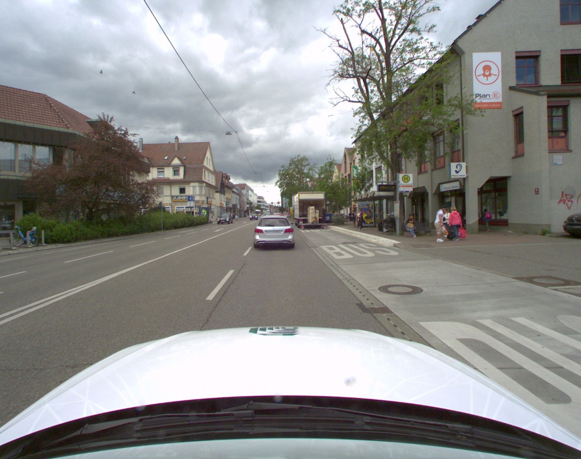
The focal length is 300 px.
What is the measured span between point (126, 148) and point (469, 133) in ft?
68.1

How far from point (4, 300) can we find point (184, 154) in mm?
53245

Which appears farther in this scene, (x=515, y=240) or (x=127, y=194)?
(x=127, y=194)

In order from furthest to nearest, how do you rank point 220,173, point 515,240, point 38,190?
point 220,173 → point 38,190 → point 515,240

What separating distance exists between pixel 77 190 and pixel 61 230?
3.13 meters

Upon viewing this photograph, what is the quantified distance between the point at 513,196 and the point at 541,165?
223cm

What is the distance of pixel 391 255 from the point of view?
412 inches

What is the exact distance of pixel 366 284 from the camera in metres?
6.55

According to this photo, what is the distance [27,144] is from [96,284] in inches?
888

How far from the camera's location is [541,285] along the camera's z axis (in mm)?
5928

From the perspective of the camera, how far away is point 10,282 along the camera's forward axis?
675 centimetres

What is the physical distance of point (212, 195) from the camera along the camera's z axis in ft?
197

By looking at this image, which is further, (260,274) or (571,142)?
(571,142)

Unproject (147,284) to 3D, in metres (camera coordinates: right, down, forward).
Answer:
(-3.17, 1.19, 6.48)

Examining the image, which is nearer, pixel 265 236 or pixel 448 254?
pixel 448 254

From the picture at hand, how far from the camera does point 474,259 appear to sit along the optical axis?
8870 millimetres

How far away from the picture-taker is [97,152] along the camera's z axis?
1985 cm

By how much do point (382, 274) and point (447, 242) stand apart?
764 cm

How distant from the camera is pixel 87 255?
1140cm

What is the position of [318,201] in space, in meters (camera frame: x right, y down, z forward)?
(3.15, -3.33, 36.19)

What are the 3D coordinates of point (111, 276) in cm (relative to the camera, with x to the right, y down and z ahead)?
(-441, 114, 715)

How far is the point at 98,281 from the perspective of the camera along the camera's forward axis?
664 centimetres

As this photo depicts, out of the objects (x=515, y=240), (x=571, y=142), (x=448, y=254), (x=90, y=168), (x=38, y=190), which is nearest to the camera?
(x=448, y=254)
